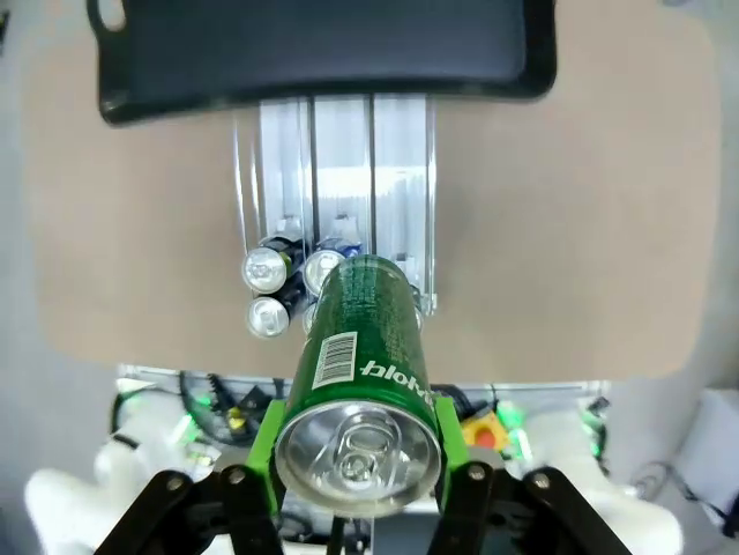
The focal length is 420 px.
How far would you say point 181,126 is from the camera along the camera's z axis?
0.524m

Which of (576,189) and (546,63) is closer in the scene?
(546,63)

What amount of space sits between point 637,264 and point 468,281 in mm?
263

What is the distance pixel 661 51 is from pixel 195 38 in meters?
0.657

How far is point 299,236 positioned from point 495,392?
1.581 feet

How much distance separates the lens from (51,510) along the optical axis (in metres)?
0.458

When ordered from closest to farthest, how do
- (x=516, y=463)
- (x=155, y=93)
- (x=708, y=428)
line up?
(x=155, y=93) < (x=516, y=463) < (x=708, y=428)

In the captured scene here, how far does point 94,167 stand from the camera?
55.0 centimetres

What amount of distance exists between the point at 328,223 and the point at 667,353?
0.578 m

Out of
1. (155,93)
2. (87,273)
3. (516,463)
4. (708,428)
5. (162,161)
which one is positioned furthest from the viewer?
(708,428)

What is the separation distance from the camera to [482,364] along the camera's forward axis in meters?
0.593

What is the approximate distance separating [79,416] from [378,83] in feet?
7.598

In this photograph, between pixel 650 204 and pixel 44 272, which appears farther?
pixel 44 272

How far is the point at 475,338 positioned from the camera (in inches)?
22.89

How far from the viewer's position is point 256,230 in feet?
1.842

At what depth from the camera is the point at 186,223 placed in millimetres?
566

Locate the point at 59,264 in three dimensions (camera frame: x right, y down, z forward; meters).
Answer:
(-0.557, -0.042, 0.606)

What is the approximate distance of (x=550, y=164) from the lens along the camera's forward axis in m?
0.503

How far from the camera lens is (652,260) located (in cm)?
52.5

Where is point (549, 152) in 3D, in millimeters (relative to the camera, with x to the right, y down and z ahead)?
(234, -178, 497)

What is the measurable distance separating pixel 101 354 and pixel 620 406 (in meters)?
1.888

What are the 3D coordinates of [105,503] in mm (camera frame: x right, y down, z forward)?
(-420, 341, 508)

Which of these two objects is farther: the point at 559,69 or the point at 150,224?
the point at 150,224
